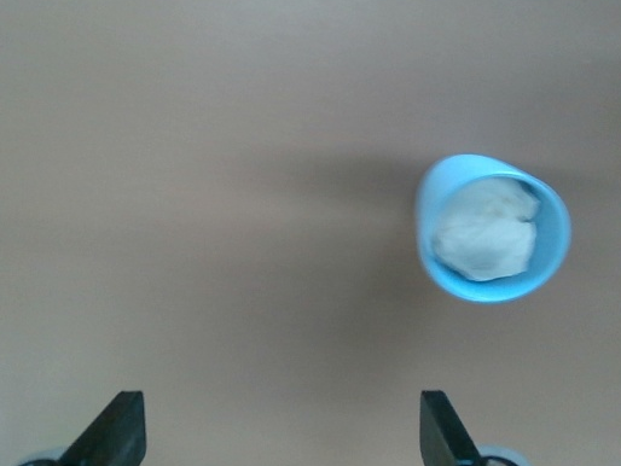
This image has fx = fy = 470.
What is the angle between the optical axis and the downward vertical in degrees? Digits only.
22
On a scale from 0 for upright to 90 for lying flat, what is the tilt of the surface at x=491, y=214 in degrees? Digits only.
72
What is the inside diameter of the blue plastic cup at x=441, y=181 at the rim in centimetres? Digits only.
7.1
